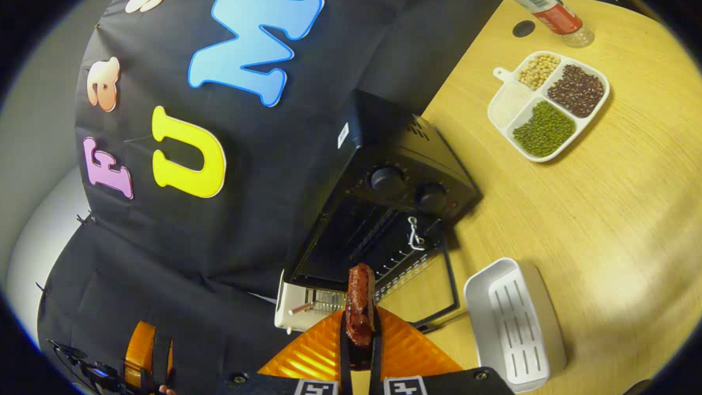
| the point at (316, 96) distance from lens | 533 millimetres. |
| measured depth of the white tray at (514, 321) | 182 millimetres. |
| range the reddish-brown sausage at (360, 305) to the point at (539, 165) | 266 millimetres. |
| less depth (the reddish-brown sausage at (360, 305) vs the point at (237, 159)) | The reddish-brown sausage at (360, 305). |
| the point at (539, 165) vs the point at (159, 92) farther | The point at (159, 92). |
